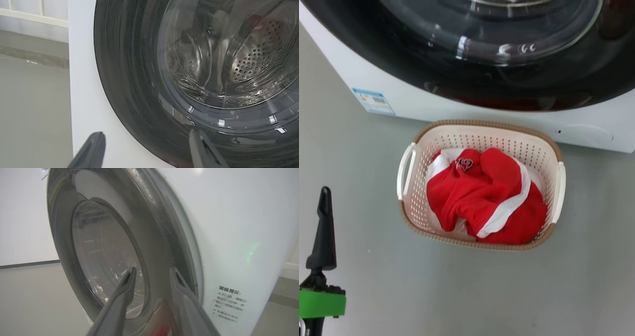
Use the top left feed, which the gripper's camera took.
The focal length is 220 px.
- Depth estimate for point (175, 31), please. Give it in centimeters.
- Approximately 36.0 cm.
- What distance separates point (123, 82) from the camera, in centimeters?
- Approximately 35.6 cm.
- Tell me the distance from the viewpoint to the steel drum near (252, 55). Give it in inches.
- Approximately 14.5 in.
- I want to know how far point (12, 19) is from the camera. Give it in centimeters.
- Approximately 126.0 cm.
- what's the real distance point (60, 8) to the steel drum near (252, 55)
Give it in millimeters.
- Approximately 1017 mm.
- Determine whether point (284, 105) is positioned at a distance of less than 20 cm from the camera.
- No.
